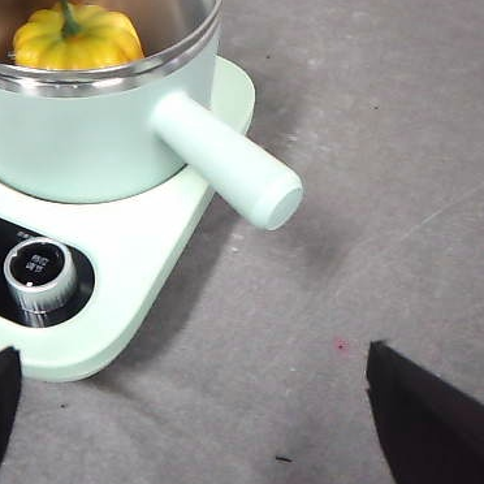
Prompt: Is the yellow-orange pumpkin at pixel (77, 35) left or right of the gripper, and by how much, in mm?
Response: Left by 68 millimeters.

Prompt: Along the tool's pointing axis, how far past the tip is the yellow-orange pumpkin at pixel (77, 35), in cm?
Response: 25.7 centimeters.

